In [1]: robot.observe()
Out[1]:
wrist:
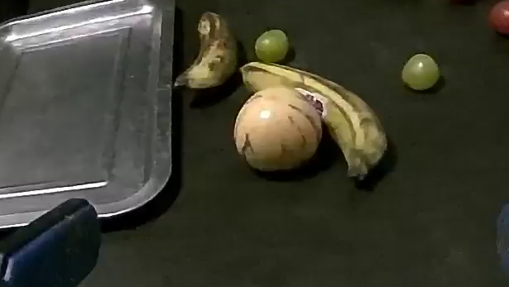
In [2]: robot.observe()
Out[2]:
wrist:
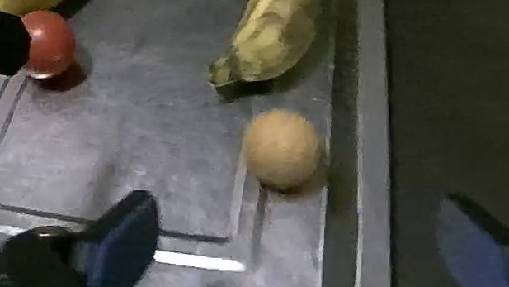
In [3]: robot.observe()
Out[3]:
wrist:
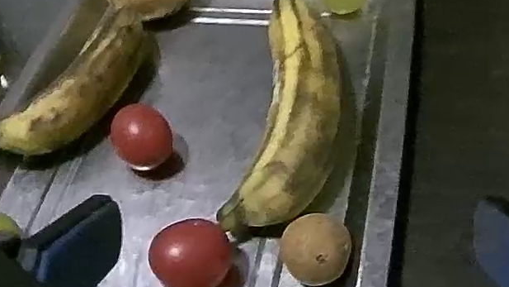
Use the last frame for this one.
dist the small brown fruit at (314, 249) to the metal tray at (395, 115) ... 0.079 metres.
